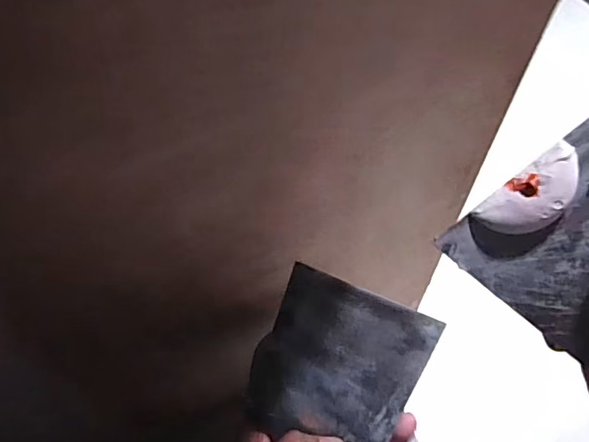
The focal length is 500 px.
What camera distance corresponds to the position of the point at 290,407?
295 mm

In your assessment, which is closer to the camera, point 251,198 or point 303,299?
point 303,299

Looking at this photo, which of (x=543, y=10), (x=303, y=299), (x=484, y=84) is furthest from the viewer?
(x=484, y=84)

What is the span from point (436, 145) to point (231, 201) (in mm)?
238

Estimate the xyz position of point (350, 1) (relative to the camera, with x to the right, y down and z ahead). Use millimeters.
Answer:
(37, -147, 326)

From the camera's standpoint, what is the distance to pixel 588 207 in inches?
9.94

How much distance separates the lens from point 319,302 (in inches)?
12.34

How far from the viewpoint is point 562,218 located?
25.6 cm

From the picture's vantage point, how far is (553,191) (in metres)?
0.248

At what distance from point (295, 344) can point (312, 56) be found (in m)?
0.197

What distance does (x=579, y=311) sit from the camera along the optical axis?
25.9 cm

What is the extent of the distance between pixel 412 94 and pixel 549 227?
0.222 metres

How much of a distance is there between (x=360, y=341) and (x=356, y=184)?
0.245 metres

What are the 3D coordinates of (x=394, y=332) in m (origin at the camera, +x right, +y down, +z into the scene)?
(0.058, 0.064, 0.294)

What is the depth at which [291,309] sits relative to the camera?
0.316 metres

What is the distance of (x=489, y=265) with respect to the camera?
269mm

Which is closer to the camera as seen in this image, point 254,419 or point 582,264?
point 582,264

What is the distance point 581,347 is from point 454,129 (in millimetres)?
306

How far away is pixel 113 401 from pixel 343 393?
42.5 cm

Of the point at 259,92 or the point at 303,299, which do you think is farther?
the point at 259,92

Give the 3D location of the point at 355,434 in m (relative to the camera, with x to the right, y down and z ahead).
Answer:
(0.033, 0.117, 0.281)

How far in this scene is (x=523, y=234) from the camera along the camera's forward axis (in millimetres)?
262

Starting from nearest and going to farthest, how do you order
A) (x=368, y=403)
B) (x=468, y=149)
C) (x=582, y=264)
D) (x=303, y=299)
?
(x=582, y=264) < (x=368, y=403) < (x=303, y=299) < (x=468, y=149)
